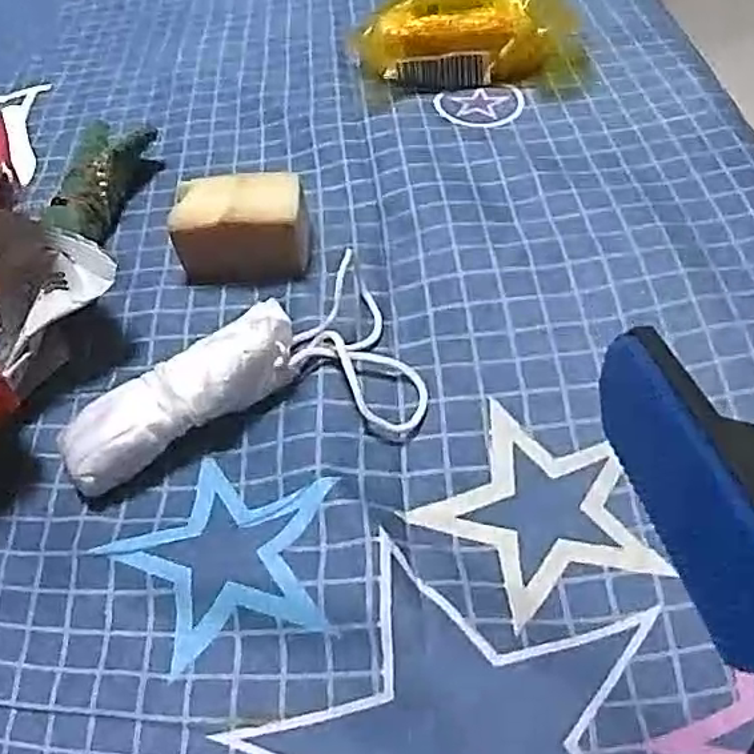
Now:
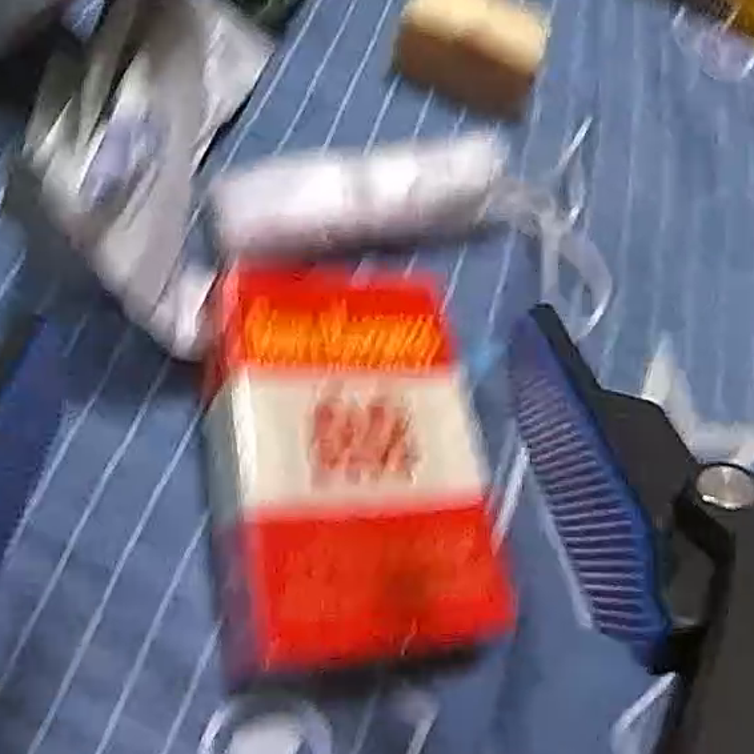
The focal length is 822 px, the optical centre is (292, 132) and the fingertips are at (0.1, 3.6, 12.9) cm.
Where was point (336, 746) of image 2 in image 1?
out of view
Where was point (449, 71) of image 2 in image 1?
[226, 255]
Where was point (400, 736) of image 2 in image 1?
out of view
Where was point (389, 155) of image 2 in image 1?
[185, 353]
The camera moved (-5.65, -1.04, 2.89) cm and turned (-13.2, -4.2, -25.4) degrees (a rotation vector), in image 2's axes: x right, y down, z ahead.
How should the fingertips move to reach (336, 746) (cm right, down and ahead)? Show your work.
Match in image 1: out of view, so can't triangulate
Depth ≈ 13.6 cm
Right of the camera ≈ 0.9 cm
Down from the camera ≈ 12.8 cm
Offset = (right, down, depth) - fingertips = (0.9, 12.8, 13.6) - (0.1, 3.6, 12.9) = (0.8, 9.2, 0.7) cm
If I closed now, would that point be between the fingertips? no
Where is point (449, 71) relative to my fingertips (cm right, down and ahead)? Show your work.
Match in image 1: (226, 255)
Lens distortion: small
Corrected for the turn = (226, 255) rotated by (13.2, 4.2, 25.4) degrees = (280, 44)
Shift in x = 280 - 449 = -169 px
Pixels from centre = 280 - 292 = -12 px
Depth = (focal length · move right - pixels from centre · move ahead) / shift = (822 · (-5.65) - (-12) · 2.89) / (-169) = (-4644.3 - (-34.68)) / (-169) = -4609.62 / (-169) = 27.3 cm
Right of the camera = (x - centre x) · depth / focal length = (449 - 292) · 27.3 / 822 = 5.2 cm
Down from the camera = (y - centre y) · depth / focal length = (71 - 132) · 27.3 / 822 = -2.0 cm
Offset = (right, down, depth) - fingertips = (5.2, -2.0, 27.3) - (0.1, 3.6, 12.9) = (5.1, -5.6, 14.4) cm
If I closed now, would that point be between the fingertips? no
